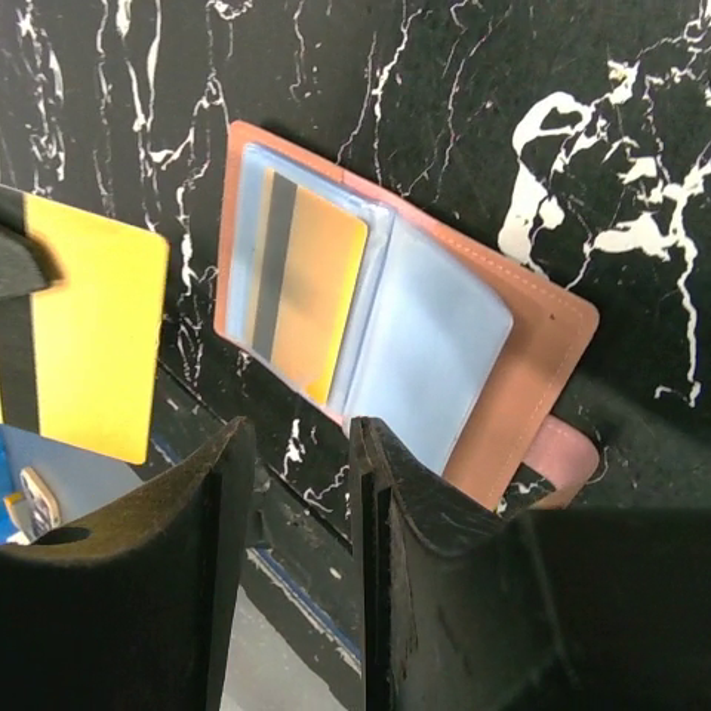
The separation between the fingertips and the holder at (532,348) measures 3 inches.
The held card at (82,348) sits 6 inches from the camera.
Relative to the end effector, the held card at (82,348) falls on the left.
